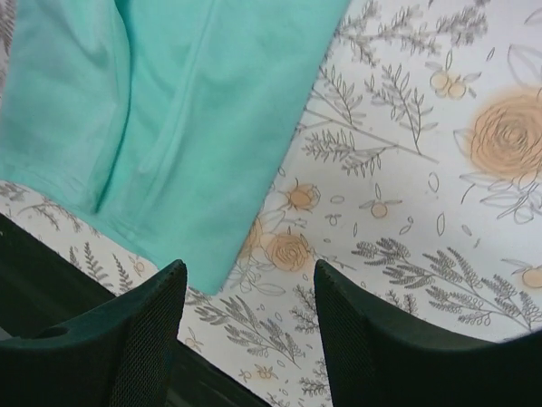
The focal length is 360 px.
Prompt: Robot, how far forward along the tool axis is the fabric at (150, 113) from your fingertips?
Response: About 0.142 m

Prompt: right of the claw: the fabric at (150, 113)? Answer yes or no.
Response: No

